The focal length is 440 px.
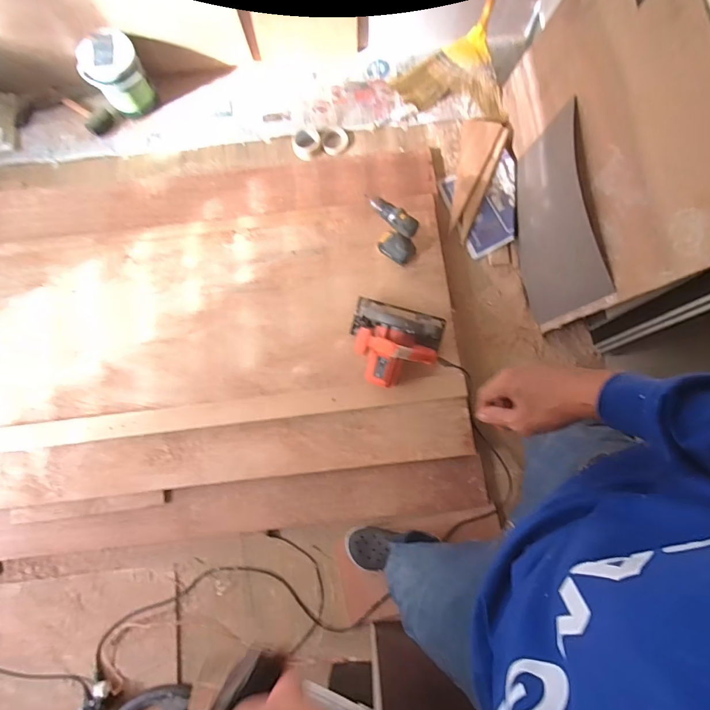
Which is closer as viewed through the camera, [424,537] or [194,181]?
[424,537]

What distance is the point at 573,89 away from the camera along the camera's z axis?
123.5cm

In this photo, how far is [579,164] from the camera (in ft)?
3.950

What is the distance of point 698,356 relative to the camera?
1.500 m

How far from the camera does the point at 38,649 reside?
127.3cm

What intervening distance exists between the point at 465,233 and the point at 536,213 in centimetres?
23.6

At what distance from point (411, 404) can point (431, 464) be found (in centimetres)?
19.4

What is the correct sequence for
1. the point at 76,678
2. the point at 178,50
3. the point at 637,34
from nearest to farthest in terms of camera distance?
the point at 637,34, the point at 76,678, the point at 178,50

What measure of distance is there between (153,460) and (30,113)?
1.362 metres

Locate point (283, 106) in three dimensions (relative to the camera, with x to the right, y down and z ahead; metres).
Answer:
(-0.257, -0.889, 1.583)

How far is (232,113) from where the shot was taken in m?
1.571

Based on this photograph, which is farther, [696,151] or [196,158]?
[196,158]

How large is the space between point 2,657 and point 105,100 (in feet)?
5.832

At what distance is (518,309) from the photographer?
4.813 feet

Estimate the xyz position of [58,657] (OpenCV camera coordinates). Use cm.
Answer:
(-86.3, 88.2, 128.7)

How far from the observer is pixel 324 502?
1.361 m

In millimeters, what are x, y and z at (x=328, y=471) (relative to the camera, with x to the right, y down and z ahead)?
(-80, 358, 1359)

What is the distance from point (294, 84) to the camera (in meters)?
1.580

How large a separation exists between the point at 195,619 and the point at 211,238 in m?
1.170

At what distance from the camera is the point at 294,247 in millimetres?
1459

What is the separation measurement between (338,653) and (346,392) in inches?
29.58

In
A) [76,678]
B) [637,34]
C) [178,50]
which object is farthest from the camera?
[178,50]
